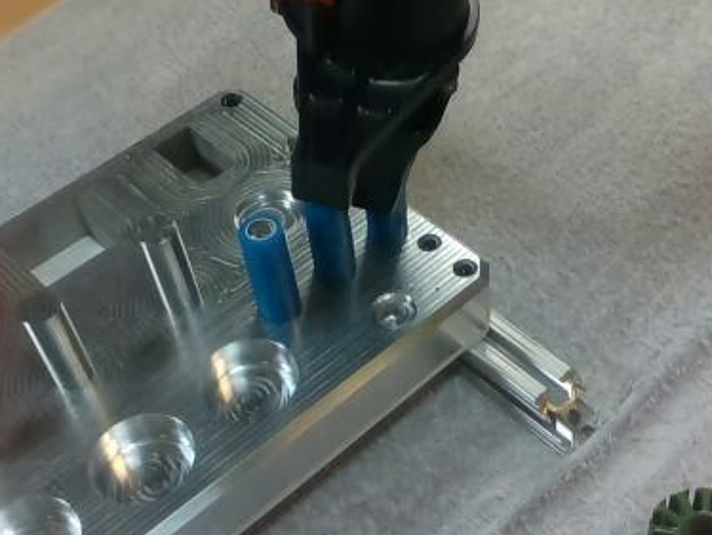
### The spot at 417,395 vs the spot at 189,475: is the first one nearer the camera?
no

### Give me the range from the camera to the spot at 98,425. Roughly is fine. Answer in a sentence.
It's roughly 45 cm from the lens.

### What depth would a depth sensor at the camera report for the spot at 667,315? Roughly is fine. Tell me briefly.
52 cm or so.

### distance camera the spot at 593,248
Roughly is fine. Tell me briefly.
Roughly 56 cm.

### Depth estimate for the spot at 126,347, please. Roughly is fine. Answer in a sentence.
It's 47 cm away.

